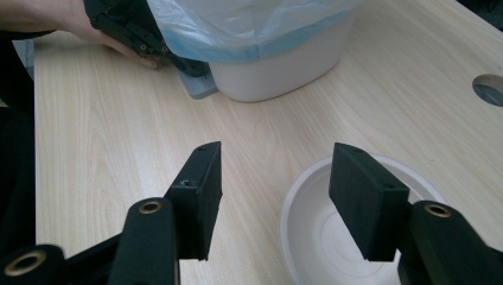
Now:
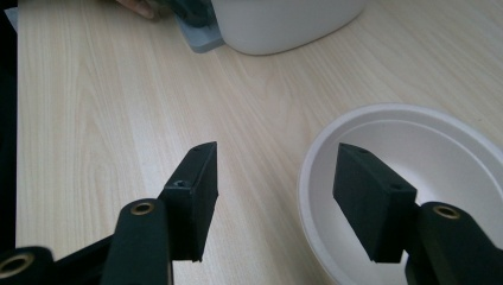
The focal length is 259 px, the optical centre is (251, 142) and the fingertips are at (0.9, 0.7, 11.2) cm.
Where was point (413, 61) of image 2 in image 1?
[379, 108]
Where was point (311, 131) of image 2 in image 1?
[293, 171]
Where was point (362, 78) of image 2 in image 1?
[336, 123]
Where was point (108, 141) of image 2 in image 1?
[117, 180]
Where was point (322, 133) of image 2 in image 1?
[304, 173]
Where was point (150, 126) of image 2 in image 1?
[153, 166]
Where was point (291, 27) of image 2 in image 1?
[275, 81]
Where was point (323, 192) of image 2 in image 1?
[300, 224]
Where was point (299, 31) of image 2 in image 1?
[282, 83]
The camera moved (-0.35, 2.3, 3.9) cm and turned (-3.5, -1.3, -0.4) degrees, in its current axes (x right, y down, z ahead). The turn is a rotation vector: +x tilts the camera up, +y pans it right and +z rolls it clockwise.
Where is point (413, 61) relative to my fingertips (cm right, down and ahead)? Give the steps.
Match in image 1: (379, 108)
Lens distortion: small
Corrected for the turn = (379, 108) rotated by (3.5, 1.3, 0.4) degrees = (388, 92)
Parallax in y = 92 − 61 = 31 px
Pixels from centre = 92 − 142 = -50 px
Depth = (focal length × move down − pixels from centre × move ahead) ÷ parallax = (259 × 2.3 − (-50) × 3.9) ÷ 31 = (595.7 − (-195)) ÷ 31 = 790.7 ÷ 31 = 25.5 cm
Right of the camera ≈ 16.1 cm
Down from the camera ≈ -8.1 cm
Offset = (right, down, depth) − fingertips = (16.1, -8.1, 25.5) − (0.9, 0.7, 11.2) = (15.2, -8.8, 14.3) cm
Between the fingers? no
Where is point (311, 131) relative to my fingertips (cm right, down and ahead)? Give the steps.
Match in image 1: (293, 171)
Lens distortion: small
Corrected for the turn = (293, 171) rotated by (3.5, 1.3, 0.4) degrees = (299, 155)
Parallax in y = 155 − 131 = 24 px
Pixels from centre = 155 − 142 = 13 px
Depth = (focal length × move down − pixels from centre × move ahead) ÷ parallax = (259 × 2.3 − 13 × 3.9) ÷ 24 = (595.7 − 50.7) ÷ 24 = 545 ÷ 24 = 22.7 cm
Right of the camera = (x − centre x) × depth ÷ focal length = (311 − 251) × 22.7 ÷ 259 = 5.3 cm
Down from the camera = (y − centre y) × depth ÷ focal length = (131 − 142) × 22.7 ÷ 259 = -1.0 cm
Offset = (right, down, depth) − fingertips = (5.3, -1.0, 22.7) − (0.9, 0.7, 11.2) = (4.4, -1.7, 11.5) cm
Between the fingers? no
